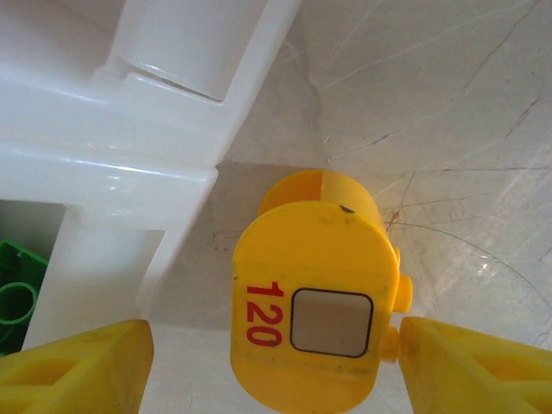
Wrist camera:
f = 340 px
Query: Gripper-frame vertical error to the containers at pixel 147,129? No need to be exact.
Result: Up by 6 centimeters
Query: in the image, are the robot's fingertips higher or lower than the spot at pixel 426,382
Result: Higher
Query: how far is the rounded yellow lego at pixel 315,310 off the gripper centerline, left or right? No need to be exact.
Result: Right by 1 centimeter
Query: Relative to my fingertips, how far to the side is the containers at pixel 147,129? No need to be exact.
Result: Left by 2 centimeters
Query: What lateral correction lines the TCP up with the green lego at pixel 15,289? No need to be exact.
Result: Left by 9 centimeters
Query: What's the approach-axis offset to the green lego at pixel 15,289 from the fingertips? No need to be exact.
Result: Approximately 2 centimeters
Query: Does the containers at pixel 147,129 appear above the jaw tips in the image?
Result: Yes
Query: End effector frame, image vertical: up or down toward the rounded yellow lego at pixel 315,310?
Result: Up
